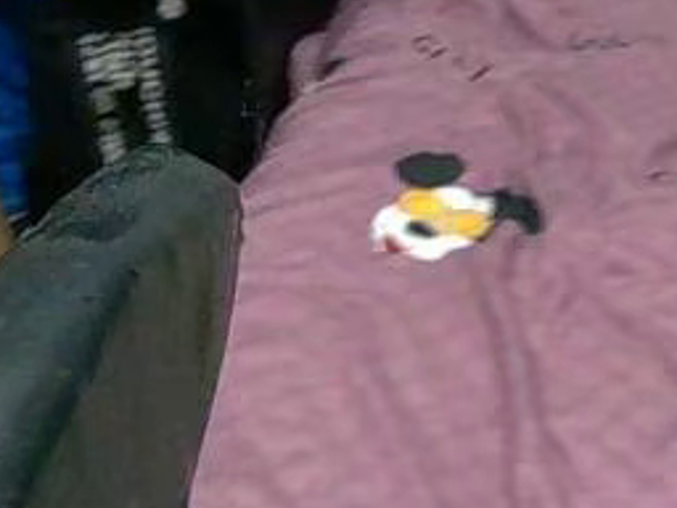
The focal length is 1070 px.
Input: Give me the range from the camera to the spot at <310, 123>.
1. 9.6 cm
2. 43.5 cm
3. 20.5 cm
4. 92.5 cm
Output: 4
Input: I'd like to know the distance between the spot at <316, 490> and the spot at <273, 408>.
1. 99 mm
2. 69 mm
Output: 2
